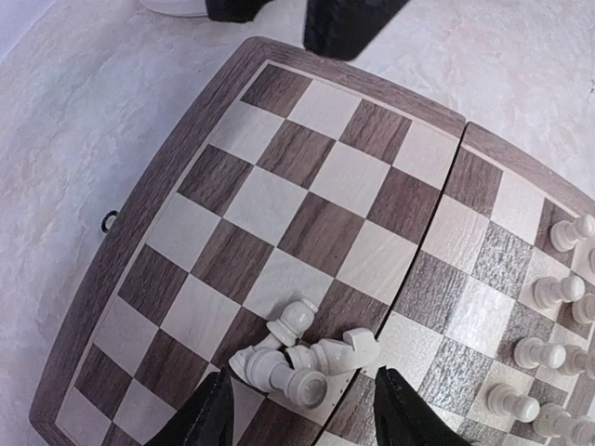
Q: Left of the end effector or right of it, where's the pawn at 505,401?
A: right
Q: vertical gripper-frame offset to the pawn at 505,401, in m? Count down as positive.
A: +0.032
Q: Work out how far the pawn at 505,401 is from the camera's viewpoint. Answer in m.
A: 0.110
